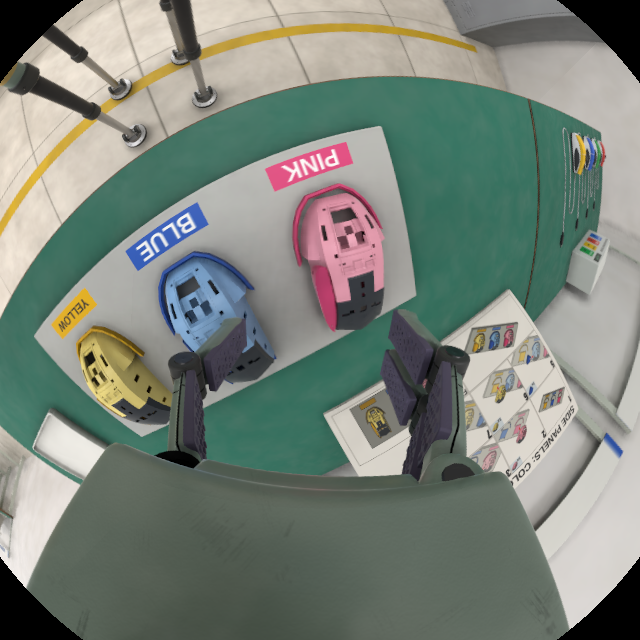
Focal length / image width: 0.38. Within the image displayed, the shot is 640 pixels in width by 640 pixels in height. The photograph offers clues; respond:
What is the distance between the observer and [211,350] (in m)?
0.100

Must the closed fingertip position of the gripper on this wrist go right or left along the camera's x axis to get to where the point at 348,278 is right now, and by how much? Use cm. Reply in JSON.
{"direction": "right", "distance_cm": 2.4}

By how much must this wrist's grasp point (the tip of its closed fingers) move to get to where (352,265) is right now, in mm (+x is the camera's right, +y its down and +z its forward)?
(26, -56, 44)

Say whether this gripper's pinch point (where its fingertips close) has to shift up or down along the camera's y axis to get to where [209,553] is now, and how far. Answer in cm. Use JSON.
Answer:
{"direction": "down", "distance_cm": 1.6}

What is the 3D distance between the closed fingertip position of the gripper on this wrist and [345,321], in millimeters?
88

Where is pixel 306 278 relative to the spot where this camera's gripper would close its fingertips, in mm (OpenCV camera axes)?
(-10, -52, 79)

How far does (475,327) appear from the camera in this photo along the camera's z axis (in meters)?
0.351

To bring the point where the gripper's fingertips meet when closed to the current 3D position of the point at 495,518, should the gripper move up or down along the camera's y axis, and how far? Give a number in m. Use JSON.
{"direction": "down", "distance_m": 0.018}

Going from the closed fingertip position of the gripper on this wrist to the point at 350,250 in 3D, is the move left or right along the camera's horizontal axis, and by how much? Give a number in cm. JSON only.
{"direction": "right", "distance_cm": 2.4}

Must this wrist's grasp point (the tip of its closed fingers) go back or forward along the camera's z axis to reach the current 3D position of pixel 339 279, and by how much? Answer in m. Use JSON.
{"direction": "forward", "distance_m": 0.049}

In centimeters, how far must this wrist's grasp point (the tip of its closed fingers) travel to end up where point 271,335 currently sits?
10.5

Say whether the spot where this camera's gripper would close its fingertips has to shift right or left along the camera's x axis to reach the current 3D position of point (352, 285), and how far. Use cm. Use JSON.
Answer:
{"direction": "right", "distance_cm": 2.7}

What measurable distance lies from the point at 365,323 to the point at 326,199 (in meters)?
0.118

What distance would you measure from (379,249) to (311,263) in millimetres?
57

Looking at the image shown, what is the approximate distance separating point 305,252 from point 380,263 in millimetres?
60

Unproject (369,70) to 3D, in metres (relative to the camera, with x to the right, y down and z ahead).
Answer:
(0.225, -1.133, 0.648)

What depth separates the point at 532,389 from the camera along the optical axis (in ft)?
0.957

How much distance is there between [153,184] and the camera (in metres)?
0.132

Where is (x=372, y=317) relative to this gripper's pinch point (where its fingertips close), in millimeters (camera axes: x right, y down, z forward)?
(52, -18, 94)

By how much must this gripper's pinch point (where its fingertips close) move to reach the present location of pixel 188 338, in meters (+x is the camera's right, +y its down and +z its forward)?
(-0.096, -0.002, 0.031)
